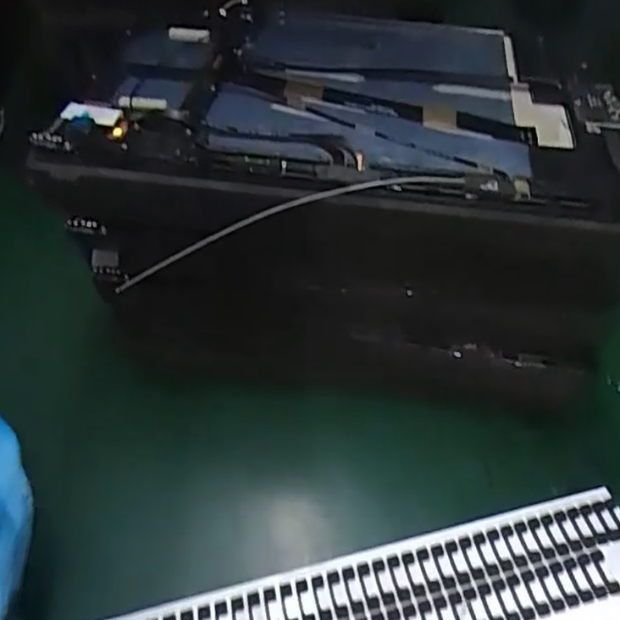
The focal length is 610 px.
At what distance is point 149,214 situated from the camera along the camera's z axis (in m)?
0.251

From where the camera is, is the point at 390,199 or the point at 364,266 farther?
the point at 364,266

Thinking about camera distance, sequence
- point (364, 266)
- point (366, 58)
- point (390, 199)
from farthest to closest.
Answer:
point (366, 58) → point (364, 266) → point (390, 199)

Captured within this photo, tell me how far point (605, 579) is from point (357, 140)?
0.730 ft

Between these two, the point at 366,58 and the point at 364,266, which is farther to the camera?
the point at 366,58

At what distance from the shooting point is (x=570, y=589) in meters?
0.266

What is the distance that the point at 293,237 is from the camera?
0.249 metres

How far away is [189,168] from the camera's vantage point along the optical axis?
0.243m

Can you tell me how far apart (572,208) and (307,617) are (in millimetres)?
198

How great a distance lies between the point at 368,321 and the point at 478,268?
59 millimetres

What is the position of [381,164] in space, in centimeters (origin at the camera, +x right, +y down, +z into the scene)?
(2.9, -5.9, 24.5)

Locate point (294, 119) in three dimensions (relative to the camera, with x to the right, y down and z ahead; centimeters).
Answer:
(-0.7, -8.3, 26.8)

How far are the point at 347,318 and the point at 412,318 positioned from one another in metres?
0.030

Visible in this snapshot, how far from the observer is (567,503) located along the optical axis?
292 mm

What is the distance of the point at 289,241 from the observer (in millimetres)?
251

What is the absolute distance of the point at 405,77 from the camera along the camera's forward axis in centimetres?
29.3

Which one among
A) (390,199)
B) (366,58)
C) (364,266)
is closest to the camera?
(390,199)

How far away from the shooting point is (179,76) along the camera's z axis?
0.291 metres

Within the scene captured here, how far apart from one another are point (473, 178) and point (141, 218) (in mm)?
134

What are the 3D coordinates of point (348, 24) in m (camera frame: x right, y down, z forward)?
(0.021, -0.156, 0.333)

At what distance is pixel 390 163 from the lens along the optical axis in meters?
0.247

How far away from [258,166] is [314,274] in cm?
5.3

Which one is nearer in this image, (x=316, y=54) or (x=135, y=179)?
(x=135, y=179)
